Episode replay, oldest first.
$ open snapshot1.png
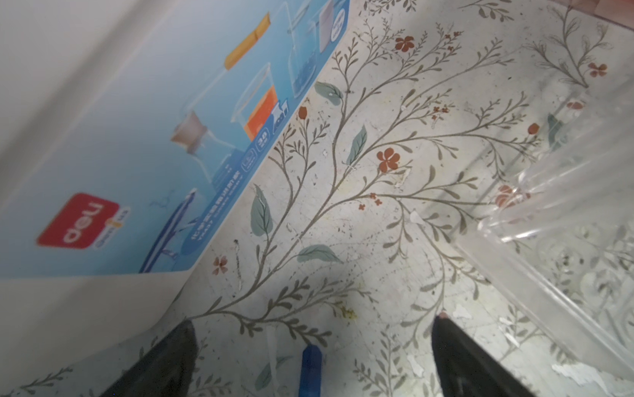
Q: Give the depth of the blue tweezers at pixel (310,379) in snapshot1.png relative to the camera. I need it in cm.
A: Approx. 13.8 cm
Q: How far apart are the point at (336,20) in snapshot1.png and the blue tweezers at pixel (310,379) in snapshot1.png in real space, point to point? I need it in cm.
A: Approx. 19.3 cm
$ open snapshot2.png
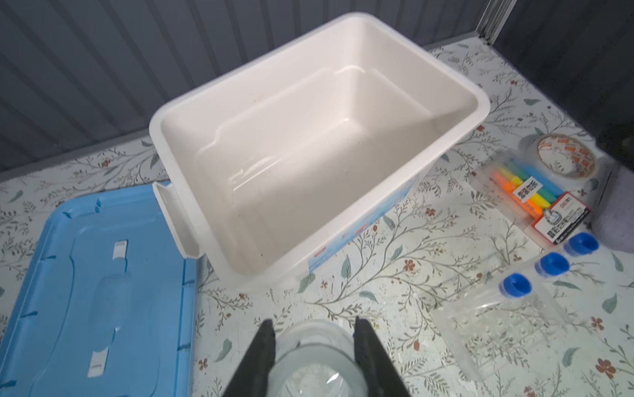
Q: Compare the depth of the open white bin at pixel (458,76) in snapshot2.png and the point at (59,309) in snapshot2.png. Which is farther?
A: The point at (59,309) in snapshot2.png
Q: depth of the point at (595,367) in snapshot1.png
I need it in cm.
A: Approx. 13.3 cm
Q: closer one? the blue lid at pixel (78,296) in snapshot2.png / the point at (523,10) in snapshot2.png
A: The blue lid at pixel (78,296) in snapshot2.png
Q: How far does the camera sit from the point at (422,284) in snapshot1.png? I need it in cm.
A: Approx. 15.0 cm
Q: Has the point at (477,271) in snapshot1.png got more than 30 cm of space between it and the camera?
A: No
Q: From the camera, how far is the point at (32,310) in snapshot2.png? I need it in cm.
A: Approx. 36.2 cm
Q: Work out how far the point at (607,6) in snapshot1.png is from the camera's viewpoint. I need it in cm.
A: Approx. 17.4 cm
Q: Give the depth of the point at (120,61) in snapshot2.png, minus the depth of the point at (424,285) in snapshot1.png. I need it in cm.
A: 27.3 cm
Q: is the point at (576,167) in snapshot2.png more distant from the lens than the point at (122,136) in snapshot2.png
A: No
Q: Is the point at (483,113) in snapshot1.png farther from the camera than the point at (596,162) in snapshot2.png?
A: No
